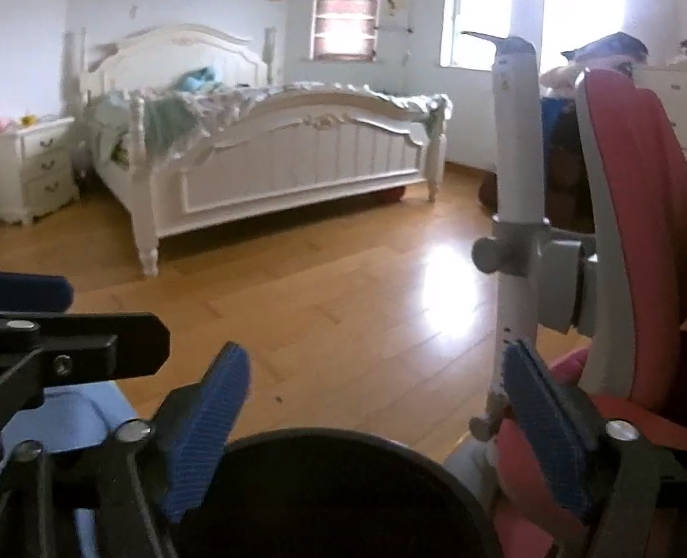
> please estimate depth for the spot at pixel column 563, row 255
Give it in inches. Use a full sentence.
The spot at pixel column 563, row 255 lies at roughly 14.0 inches from the camera.
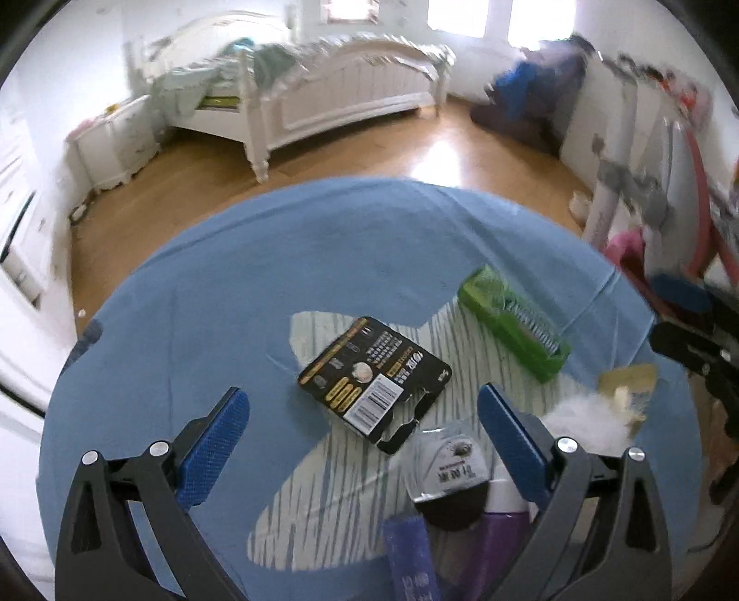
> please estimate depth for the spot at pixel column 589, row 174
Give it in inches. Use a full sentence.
The spot at pixel column 589, row 174 lies at roughly 60.4 inches from the camera.
